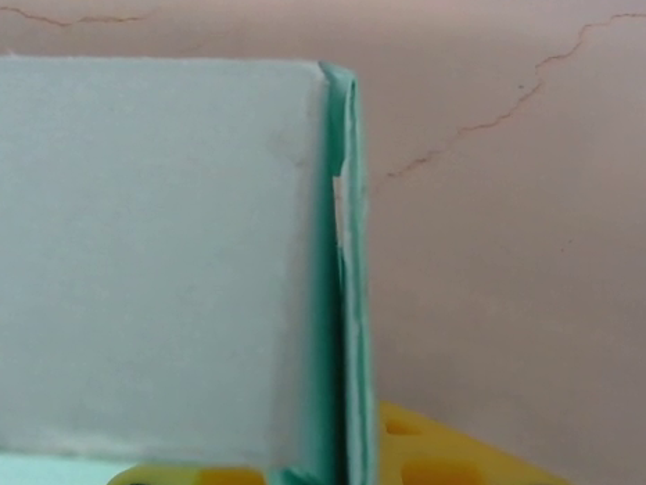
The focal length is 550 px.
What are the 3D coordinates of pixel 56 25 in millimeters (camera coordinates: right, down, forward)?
(-105, -86, 214)

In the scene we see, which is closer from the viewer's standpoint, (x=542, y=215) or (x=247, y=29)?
(x=542, y=215)

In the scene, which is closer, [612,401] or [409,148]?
[612,401]

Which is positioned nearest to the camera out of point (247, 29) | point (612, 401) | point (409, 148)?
point (612, 401)

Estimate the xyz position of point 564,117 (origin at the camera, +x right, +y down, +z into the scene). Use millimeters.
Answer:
(79, -41, 175)

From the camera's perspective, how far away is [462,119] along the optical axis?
0.180 metres

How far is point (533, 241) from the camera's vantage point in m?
0.166

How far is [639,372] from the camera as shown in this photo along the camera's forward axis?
0.153 meters

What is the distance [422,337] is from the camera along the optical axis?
164mm

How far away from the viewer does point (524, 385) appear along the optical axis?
15.6 centimetres

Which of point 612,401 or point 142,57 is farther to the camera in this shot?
point 142,57

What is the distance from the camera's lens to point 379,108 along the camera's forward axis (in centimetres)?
18.5

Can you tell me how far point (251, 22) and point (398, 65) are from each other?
58 mm

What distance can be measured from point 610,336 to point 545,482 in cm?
10.7

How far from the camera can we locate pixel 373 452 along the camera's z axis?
0.072 metres

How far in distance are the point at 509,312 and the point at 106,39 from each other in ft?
0.582

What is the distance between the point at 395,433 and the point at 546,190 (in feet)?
0.381

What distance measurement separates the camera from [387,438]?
77 millimetres

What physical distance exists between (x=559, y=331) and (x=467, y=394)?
0.033m

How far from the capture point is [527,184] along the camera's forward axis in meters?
0.171

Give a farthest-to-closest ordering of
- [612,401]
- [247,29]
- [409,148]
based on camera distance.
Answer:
1. [247,29]
2. [409,148]
3. [612,401]

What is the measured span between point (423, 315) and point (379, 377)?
2.3 centimetres

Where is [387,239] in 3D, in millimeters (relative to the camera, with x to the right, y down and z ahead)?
(21, -1, 173)
